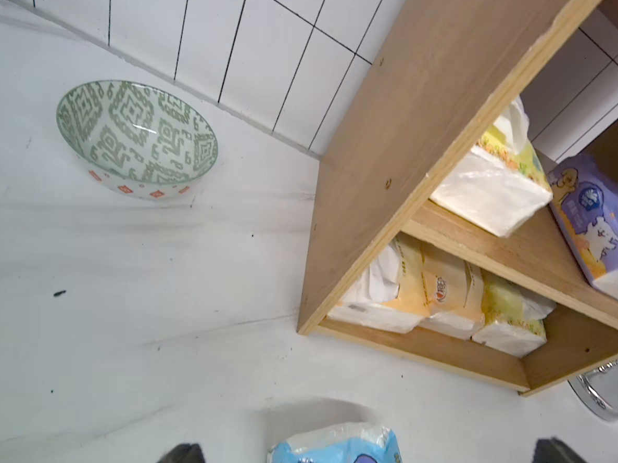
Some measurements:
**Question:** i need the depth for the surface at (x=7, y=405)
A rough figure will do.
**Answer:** 9 inches

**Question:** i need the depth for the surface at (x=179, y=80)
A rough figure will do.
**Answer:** 20 inches

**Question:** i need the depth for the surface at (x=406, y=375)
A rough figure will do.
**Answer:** 14 inches

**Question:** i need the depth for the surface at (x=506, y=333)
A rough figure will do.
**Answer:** 15 inches

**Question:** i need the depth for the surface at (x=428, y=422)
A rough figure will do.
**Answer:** 13 inches

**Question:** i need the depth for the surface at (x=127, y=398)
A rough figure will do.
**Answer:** 10 inches

